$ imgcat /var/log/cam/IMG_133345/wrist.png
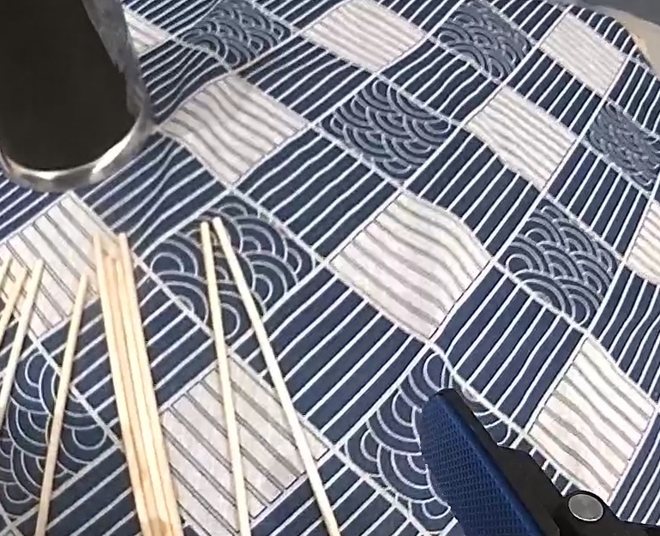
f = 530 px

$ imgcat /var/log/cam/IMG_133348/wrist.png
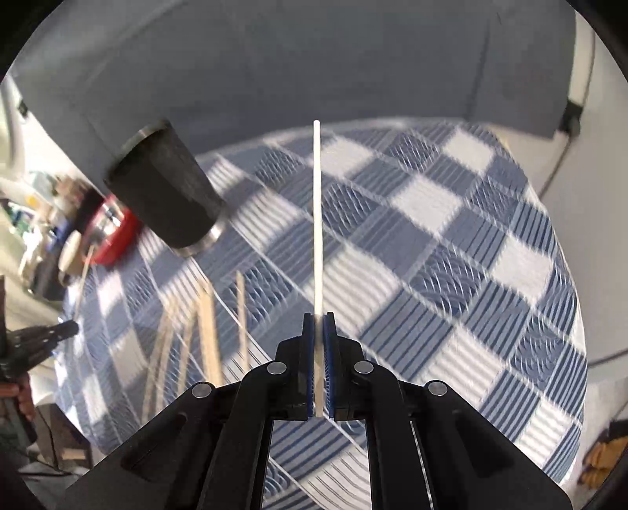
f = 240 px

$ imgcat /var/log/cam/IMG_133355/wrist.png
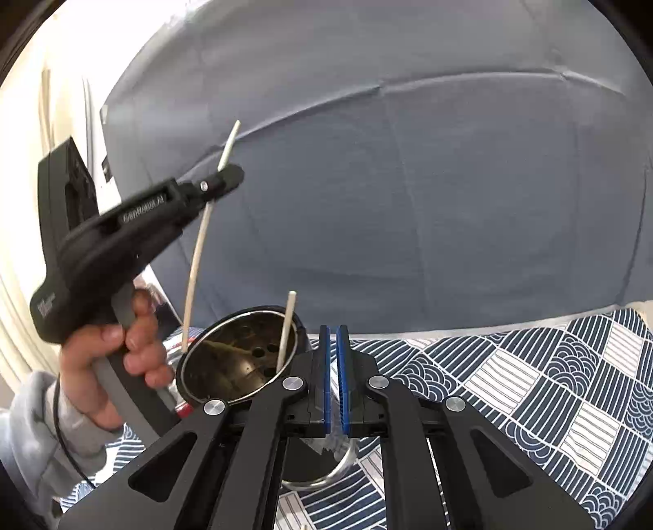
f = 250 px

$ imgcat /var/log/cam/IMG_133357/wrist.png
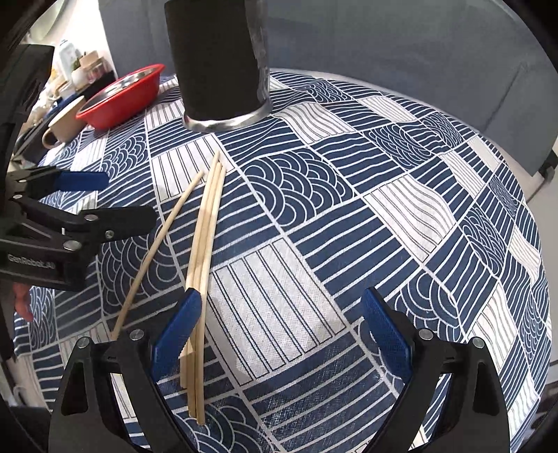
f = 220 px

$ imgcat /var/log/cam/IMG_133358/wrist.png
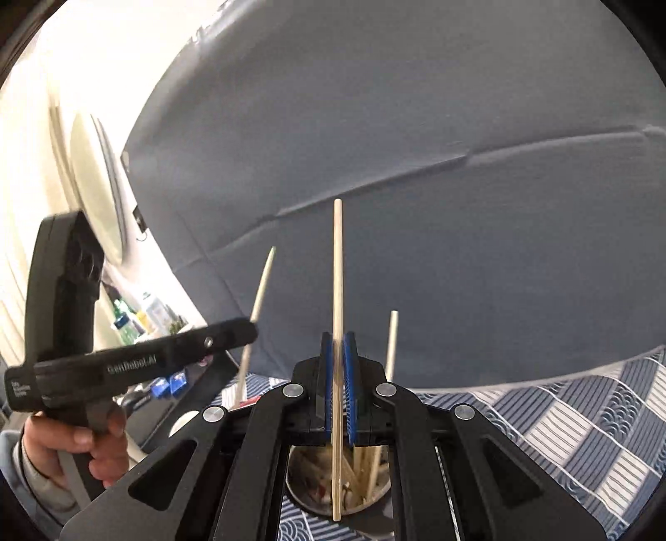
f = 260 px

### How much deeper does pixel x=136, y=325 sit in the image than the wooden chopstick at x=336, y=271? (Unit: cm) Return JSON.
{"estimate_cm": 58.6}

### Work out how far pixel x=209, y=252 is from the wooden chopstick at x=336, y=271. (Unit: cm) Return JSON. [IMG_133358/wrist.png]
{"estimate_cm": 31.7}

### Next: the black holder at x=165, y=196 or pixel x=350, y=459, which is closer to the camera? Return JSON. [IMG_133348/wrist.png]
{"estimate": "pixel x=350, y=459"}

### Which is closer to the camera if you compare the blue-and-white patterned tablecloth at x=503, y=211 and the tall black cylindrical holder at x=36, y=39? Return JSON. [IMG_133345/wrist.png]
{"estimate": "tall black cylindrical holder"}

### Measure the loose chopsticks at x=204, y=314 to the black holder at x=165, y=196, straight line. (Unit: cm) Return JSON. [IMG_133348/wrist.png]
{"estimate_cm": 14.5}

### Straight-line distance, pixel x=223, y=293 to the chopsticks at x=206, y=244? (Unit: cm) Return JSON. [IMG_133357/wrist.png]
{"estimate_cm": 3.6}

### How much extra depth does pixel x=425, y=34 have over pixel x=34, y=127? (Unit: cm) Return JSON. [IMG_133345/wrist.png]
{"estimate_cm": 14.7}

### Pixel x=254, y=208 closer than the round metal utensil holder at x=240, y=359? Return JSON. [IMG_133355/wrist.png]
{"estimate": false}

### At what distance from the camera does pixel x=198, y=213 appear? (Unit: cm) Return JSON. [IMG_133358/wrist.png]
{"estimate_cm": 34.7}

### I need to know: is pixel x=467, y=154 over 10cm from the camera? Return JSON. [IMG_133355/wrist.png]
{"estimate": true}

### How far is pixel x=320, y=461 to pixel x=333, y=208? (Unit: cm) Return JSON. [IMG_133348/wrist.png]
{"estimate_cm": 28.6}

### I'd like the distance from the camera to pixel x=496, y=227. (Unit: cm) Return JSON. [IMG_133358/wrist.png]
{"estimate_cm": 19.1}

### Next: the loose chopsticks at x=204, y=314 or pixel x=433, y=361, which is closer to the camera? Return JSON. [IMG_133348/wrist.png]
{"estimate": "pixel x=433, y=361"}

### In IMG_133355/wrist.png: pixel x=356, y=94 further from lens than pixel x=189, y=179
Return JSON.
{"estimate": false}

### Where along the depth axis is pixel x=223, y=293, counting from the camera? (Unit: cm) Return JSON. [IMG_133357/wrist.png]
{"estimate_cm": 12.5}

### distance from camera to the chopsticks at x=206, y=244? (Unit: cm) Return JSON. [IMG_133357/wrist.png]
{"estimate_cm": 14.0}

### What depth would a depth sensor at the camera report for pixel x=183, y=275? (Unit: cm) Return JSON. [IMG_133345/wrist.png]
{"estimate_cm": 28.7}

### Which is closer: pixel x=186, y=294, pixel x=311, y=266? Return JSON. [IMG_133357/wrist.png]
{"estimate": "pixel x=186, y=294"}

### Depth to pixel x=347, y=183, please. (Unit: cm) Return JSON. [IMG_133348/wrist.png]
{"estimate_cm": 31.2}

